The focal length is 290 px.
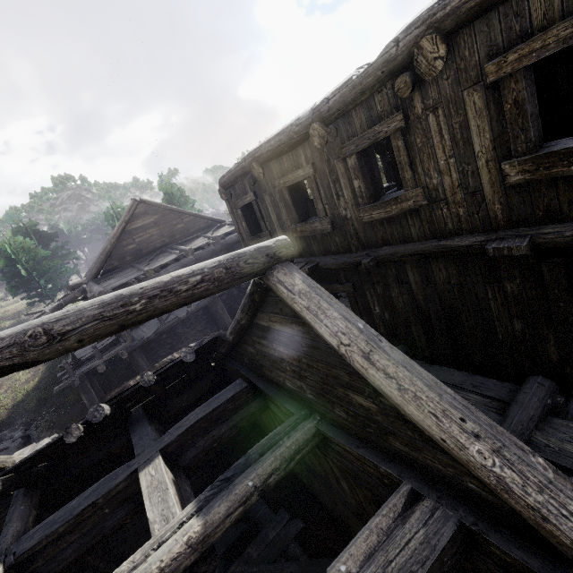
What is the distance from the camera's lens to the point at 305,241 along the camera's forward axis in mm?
7176

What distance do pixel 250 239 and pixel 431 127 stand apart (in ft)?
19.4

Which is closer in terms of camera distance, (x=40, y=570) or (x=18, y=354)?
(x=18, y=354)

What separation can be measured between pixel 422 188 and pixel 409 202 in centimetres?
30

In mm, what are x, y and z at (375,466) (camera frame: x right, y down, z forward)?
(1103, 2224, 3549)

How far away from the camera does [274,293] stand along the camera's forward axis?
4.23m

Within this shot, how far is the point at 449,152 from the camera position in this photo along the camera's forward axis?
13.0 ft

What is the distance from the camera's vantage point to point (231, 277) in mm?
3697

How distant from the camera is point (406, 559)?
2.53m

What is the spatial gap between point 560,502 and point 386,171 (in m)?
14.5

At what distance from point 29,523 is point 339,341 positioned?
632cm

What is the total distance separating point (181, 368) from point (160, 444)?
1.89m

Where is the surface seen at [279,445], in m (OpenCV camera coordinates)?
(-0.10, 2.39, 4.31)

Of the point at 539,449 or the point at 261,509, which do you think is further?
the point at 261,509

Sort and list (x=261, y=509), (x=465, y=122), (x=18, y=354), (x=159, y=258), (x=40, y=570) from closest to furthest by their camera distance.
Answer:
1. (x=18, y=354)
2. (x=465, y=122)
3. (x=40, y=570)
4. (x=261, y=509)
5. (x=159, y=258)

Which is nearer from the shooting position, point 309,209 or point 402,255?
point 402,255

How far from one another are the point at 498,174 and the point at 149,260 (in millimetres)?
15572

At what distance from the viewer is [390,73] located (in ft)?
13.2

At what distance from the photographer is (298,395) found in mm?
4945

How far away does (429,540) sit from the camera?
2602 mm

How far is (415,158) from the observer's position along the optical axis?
4.35 m

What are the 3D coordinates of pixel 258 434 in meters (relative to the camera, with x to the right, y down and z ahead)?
(-0.93, 4.87, 9.41)

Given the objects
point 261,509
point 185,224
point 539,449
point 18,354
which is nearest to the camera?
point 18,354
